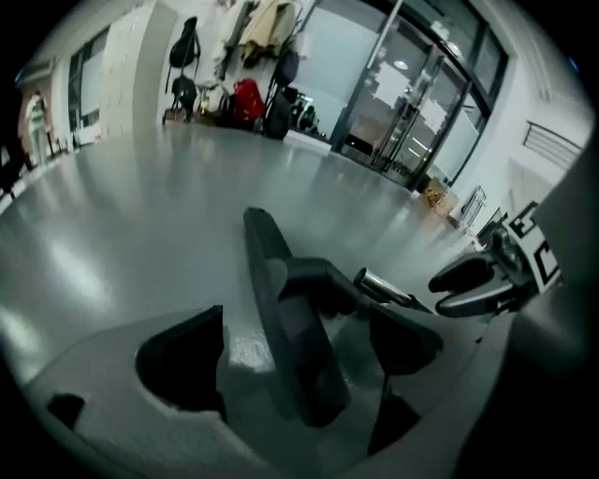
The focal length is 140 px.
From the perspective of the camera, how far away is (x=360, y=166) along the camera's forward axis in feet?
5.95

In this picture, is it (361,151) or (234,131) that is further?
(361,151)

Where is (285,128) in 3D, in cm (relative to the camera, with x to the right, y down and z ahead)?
(-14.3, -107.5, 117.8)

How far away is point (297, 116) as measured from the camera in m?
1.59

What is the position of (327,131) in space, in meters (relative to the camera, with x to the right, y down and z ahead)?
(0.377, -1.526, 1.720)

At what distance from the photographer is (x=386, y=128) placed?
159.1 cm

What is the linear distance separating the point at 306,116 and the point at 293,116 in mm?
180

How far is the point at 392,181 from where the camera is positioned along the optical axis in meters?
2.04

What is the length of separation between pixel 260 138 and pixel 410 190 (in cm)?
269.1

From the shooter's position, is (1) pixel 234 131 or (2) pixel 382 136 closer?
(1) pixel 234 131

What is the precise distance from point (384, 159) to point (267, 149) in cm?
206.1

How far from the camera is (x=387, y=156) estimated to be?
188.1 cm

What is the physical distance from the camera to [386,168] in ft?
6.58

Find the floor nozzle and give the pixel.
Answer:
(290, 318)

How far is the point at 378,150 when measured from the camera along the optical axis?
1829 mm

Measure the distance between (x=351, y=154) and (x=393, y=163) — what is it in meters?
0.77

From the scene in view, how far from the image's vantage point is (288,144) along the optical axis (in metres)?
1.13
